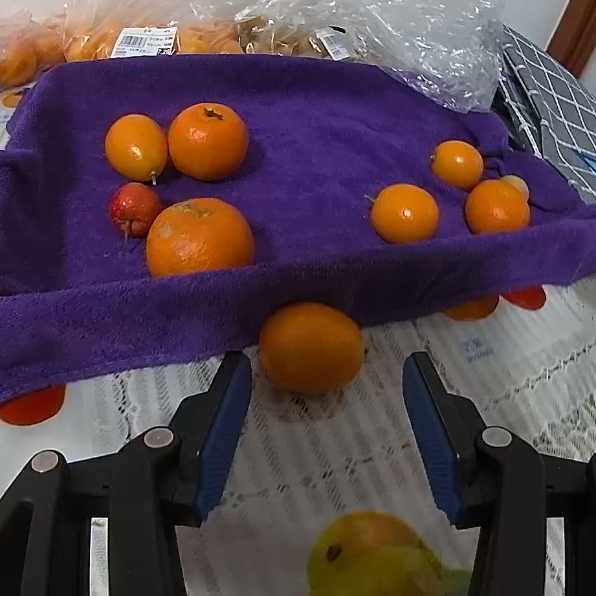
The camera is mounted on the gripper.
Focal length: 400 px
Q: what is distance of the orange at (309, 347) to the camera
I need it in cm. Number only.
A: 12.5
Q: How wide is the orange at (309, 347) from the gripper's point of view? I need it in cm. Number only.
A: 3.5
Q: Could you tell me how far apart the red fruit at (133, 204) and the purple towel at (54, 300) really are? I need it in cm. Number only.
A: 6.6
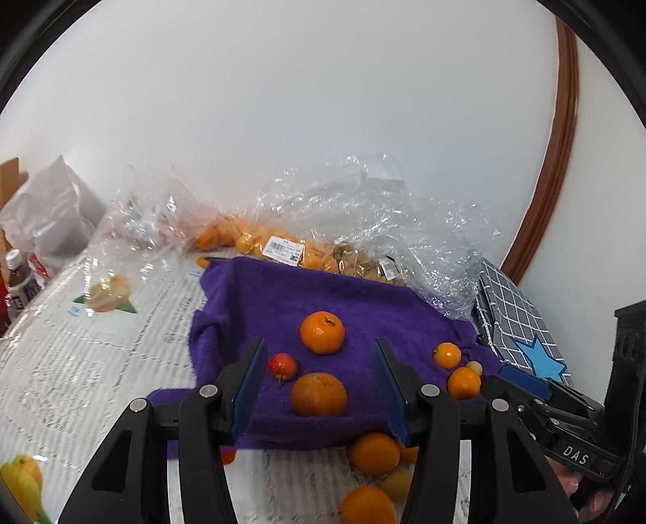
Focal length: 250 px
Q: what is distance of the small red fruit at (281, 366) to the camera
I need it in cm. Number only.
A: 18.9
Q: Could you tell me how far apart the small red fruit at (281, 366) and the orange at (321, 330) really are? I need it in cm. Number only.
A: 5.3
